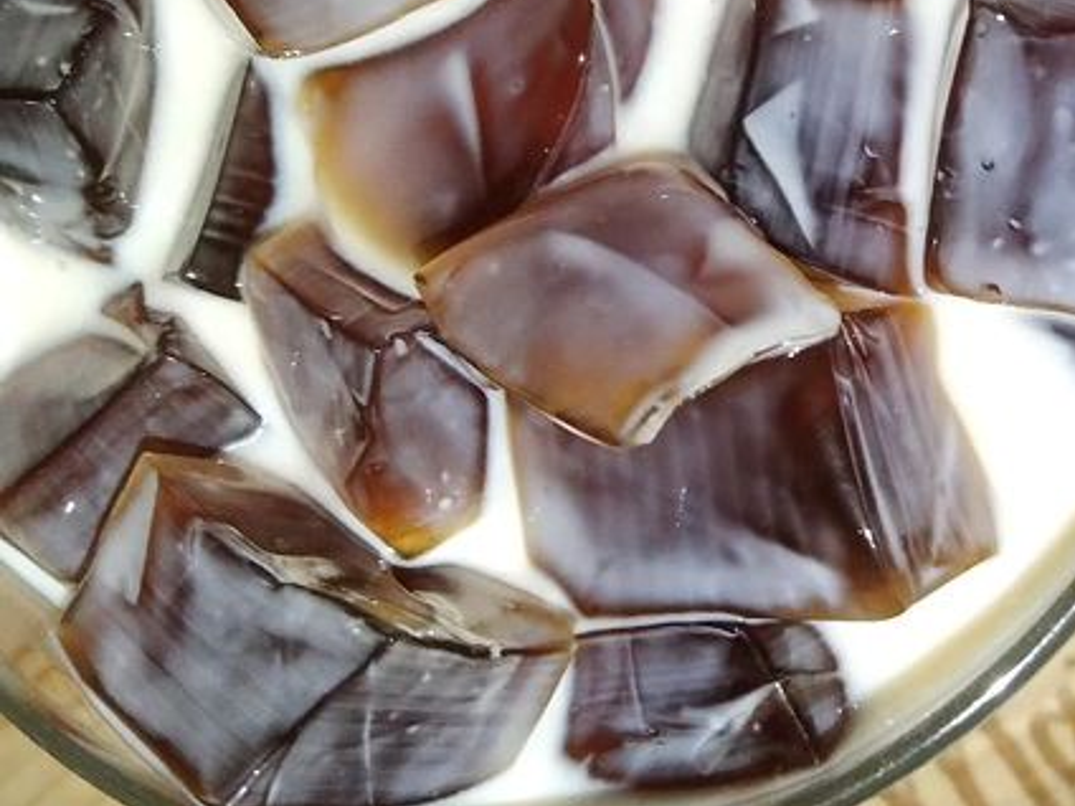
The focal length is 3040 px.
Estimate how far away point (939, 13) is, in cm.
19.2
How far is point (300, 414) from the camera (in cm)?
19.3
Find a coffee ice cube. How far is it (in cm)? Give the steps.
Location: (302, 652)
Endpoints: (84, 581), (531, 723)
Apparent size = √((531 - 84)² + (723 - 581)²) = 469 px
True size ≈ 2.9 cm
Distance from the camera = focal length × true size / apparent size = 3040 × 2.9 / 469 = 18.8 cm
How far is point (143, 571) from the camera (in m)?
0.186
